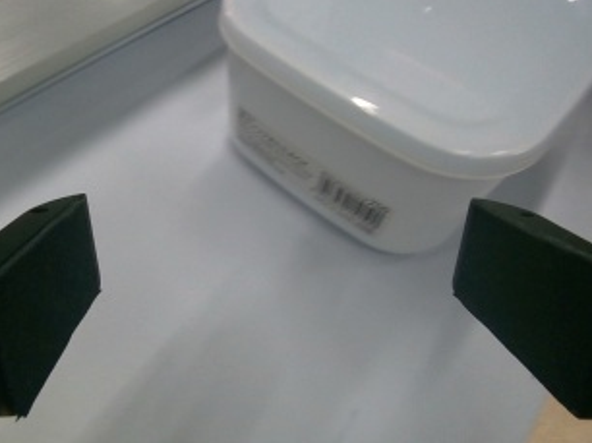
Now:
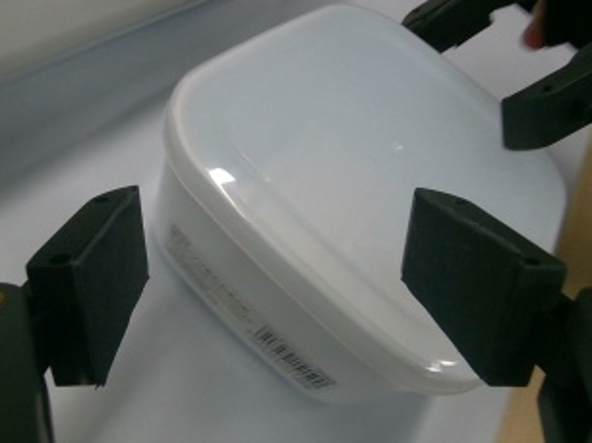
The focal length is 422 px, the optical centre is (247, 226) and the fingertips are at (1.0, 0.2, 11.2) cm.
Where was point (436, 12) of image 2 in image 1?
out of view
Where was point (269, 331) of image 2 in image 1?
[327, 178]
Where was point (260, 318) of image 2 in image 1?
[317, 166]
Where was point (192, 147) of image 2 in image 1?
[244, 25]
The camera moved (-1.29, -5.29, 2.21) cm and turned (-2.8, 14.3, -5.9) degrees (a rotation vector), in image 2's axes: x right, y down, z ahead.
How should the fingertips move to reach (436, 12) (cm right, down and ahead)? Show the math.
Match in image 1: out of view, so can't triangulate
Depth ≈ 17.8 cm
Right of the camera = (x − centre x) × depth / focal length = (436 − 247) × 17.8 / 422 = 8.0 cm
Down from the camera = (y − centre y) × depth / focal length = (12 − 226) × 17.8 / 422 = -9.0 cm
From the fingertips = (right, down, depth) − fingertips = (8.0, -9.0, 17.8) − (1.0, 0.2, 11.2) = (7.0, -9.2, 6.6) cm
Between the fingers? no
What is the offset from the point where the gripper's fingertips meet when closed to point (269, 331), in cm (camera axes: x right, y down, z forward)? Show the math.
Match in image 1: (327, 178)
Lens distortion: small
With the camera's turn undone = (327, 178) rotated by (2.8, -14.3, 5.9) degrees = (227, 161)
Disparity in y = 161 − 331 = -170 px
Pixels from centre = 161 − 226 = -65 px
Depth = (focal length × move down − pixels from centre × move ahead) / disparity = (422 × (-5.29) − (-65) × 2.21) / (-170) = (-2232.38 − (-143.65)) / (-170) = -2088.73 / (-170) = 12.3 cm
Right of the camera = (x − centre x) × depth / focal length = (269 − 247) × 12.3 / 422 = 0.6 cm
Down from the camera = (y − centre y) × depth / focal length = (331 − 226) × 12.3 / 422 = 3.1 cm
From the fingertips = (right, down, depth) − fingertips = (0.6, 3.1, 12.3) − (1.0, 0.2, 11.2) = (-0.4, 2.9, 1.1) cm
Between the fingers? no
